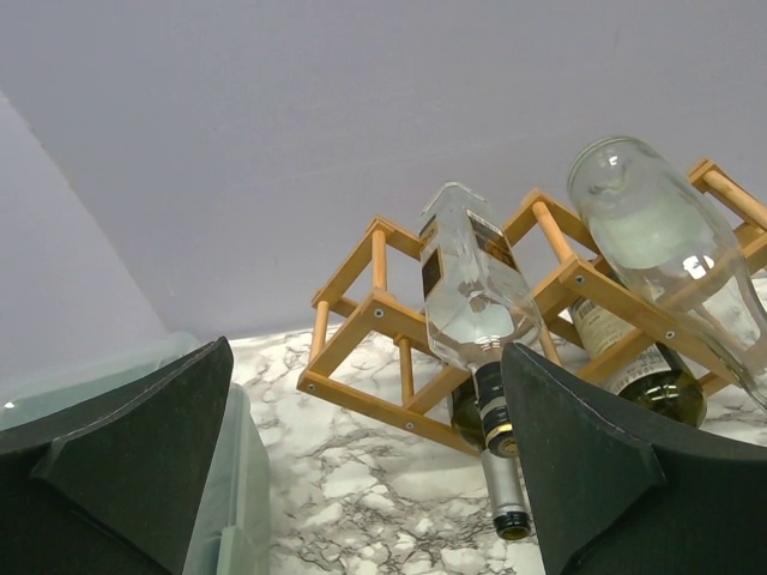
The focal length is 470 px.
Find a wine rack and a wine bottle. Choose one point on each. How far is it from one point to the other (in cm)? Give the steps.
Wine rack: at (577, 278), depth ≈ 34.4 cm
Wine bottle: at (501, 473), depth ≈ 38.5 cm
Difference in the image plane ≈ 16.6 cm
Depth difference = 38.5 - 34.4 = 4.1 cm
Straight-line distance = sqrt(difference in the image plane^2 + depth difference^2) = sqrt(16.6^2 + 4.1^2) = 17.1 cm
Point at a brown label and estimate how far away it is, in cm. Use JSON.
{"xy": [433, 266], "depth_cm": 38.7}
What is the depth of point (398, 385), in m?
0.602
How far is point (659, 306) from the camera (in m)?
0.338
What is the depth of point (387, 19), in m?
0.476
